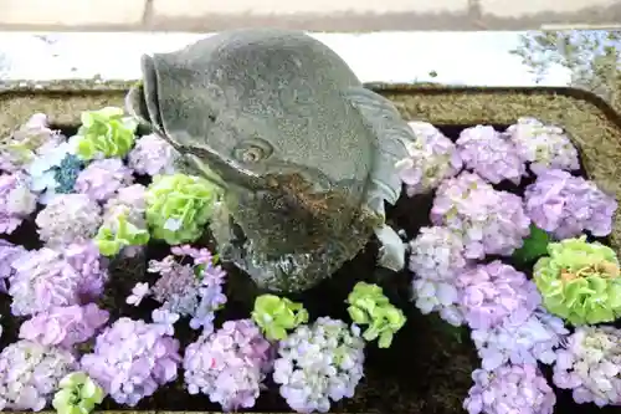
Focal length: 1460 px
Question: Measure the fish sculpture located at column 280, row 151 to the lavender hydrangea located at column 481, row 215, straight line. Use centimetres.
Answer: Close to 50.9 cm.

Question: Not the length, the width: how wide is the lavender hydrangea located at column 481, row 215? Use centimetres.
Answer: roughly 15.7 cm

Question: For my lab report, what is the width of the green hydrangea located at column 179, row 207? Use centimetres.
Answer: 12.1 cm, roughly.

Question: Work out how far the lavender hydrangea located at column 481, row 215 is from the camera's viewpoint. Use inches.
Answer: It's about 90.9 in away.

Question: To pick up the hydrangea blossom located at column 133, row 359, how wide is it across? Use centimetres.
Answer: I'd estimate 14.1 cm.

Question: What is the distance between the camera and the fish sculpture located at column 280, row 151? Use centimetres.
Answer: It's 191.5 cm away.

